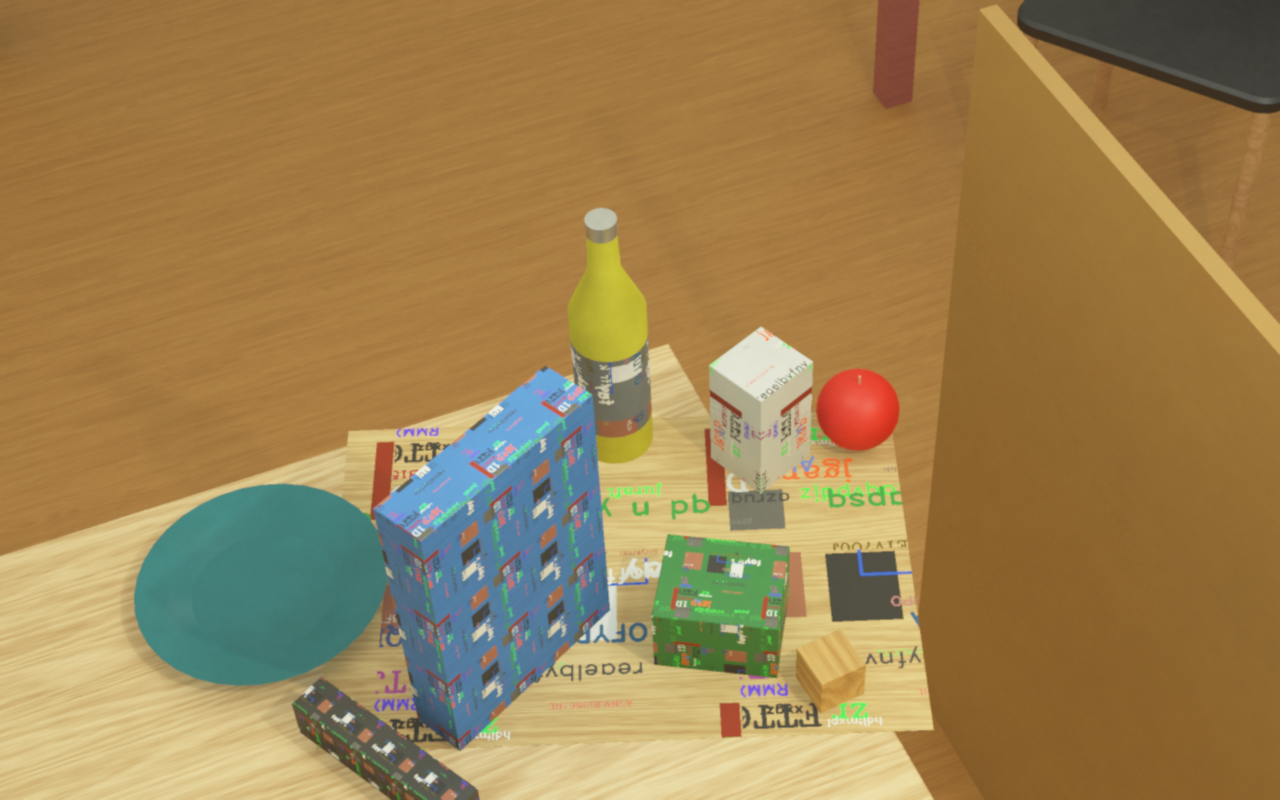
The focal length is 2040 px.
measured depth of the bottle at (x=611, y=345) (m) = 1.95
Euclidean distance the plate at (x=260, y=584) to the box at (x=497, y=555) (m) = 0.36
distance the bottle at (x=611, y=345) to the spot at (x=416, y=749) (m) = 0.43
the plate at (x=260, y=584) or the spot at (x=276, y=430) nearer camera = plate at (x=260, y=584)
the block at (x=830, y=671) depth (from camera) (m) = 1.84
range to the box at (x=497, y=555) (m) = 1.73
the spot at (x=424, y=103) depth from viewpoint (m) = 3.81
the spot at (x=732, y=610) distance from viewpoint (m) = 1.85
